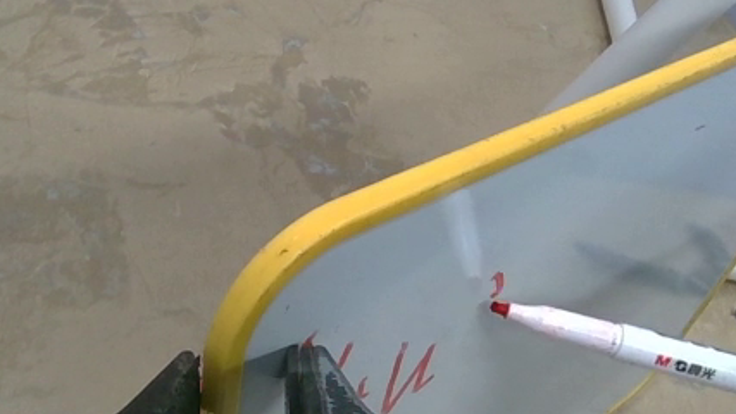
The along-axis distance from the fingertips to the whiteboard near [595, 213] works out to 6.8 centimeters.
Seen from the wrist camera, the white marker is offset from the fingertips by 10.5 centimeters right.
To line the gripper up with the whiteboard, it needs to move 9.6 centimeters right.
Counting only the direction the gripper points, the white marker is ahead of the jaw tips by 3.4 centimeters.
